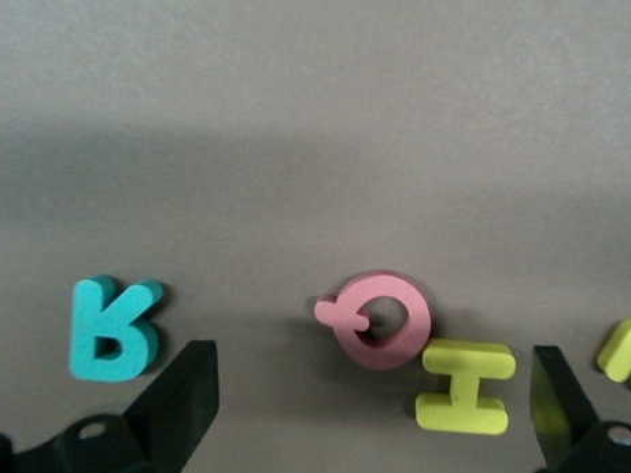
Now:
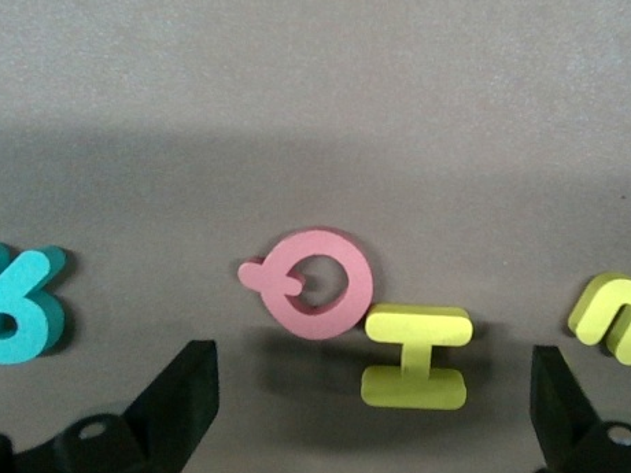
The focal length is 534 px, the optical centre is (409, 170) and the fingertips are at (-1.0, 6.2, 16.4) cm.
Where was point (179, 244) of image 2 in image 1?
[260, 281]
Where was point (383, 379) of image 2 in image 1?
[435, 405]
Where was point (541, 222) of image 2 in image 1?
[576, 271]
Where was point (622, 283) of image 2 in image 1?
out of view
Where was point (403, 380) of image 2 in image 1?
[453, 407]
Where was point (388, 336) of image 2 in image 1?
[441, 368]
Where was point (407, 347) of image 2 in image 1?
[457, 378]
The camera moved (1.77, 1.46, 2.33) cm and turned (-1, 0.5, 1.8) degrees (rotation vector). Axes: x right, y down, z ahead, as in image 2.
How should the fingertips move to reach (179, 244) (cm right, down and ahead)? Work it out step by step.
Match in image 1: (260, 281)
Lens distortion: small
Corrected for the turn = (260, 281) rotated by (1, -0.5, -1.8) degrees = (259, 276)
Shift in x = 259 - 179 = 80 px
Pixels from centre = 259 - 409 = -150 px
Depth = (focal length · move right - pixels from centre · move ahead) / shift = (534 · 1.77 - (-150) · 2.33) / 80 = (945.18 - (-349.5)) / 80 = 1294.68 / 80 = 16.2 cm
Right of the camera = (x - centre x) · depth / focal length = (179 - 409) · 16.2 / 534 = -7.0 cm
Down from the camera = (y - centre y) · depth / focal length = (244 - 170) · 16.2 / 534 = 2.2 cm
From the fingertips = (right, down, depth) - fingertips = (-7.0, 2.2, 16.2) - (-1.0, 6.2, 16.4) = (-6.0, -4.0, -0.2) cm
Between the fingers? no
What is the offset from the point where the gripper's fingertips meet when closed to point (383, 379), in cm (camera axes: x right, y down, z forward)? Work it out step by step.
Match in image 1: (435, 405)
Lens distortion: small
Corrected for the turn = (435, 405) rotated by (1, -0.5, -1.8) degrees = (437, 393)
Shift in x = 437 - 383 = 54 px
Pixels from centre = 437 - 409 = 28 px
Depth = (focal length · move right - pixels from centre · move ahead) / shift = (534 · 1.77 - 28 · 2.33) / 54 = (945.18 - 65.24) / 54 = 879.94 / 54 = 16.3 cm
Right of the camera = (x - centre x) · depth / focal length = (383 - 409) · 16.3 / 534 = -0.8 cm
Down from the camera = (y - centre y) · depth / focal length = (379 - 170) · 16.3 / 534 = 6.4 cm
From the fingertips = (right, down, depth) - fingertips = (-0.8, 6.4, 16.3) - (-1.0, 6.2, 16.4) = (0.2, 0.2, -0.1) cm
Between the fingers? yes
